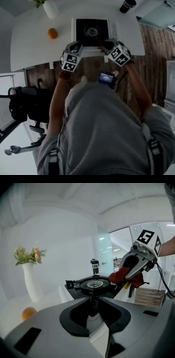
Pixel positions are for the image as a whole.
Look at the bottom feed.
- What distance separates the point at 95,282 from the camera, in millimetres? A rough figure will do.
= 227
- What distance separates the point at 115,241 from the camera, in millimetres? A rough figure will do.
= 2035
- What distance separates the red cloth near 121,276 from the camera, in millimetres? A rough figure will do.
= 152
